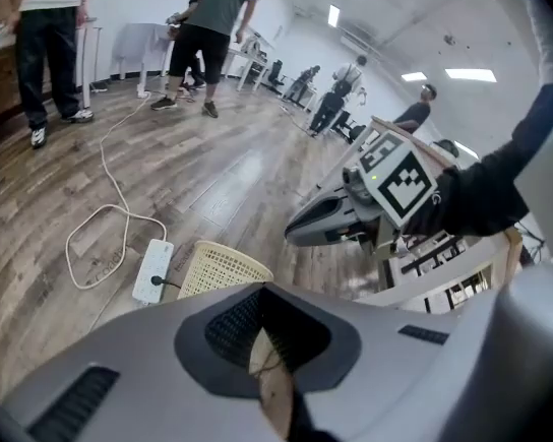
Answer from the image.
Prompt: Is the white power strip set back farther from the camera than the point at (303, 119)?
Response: no

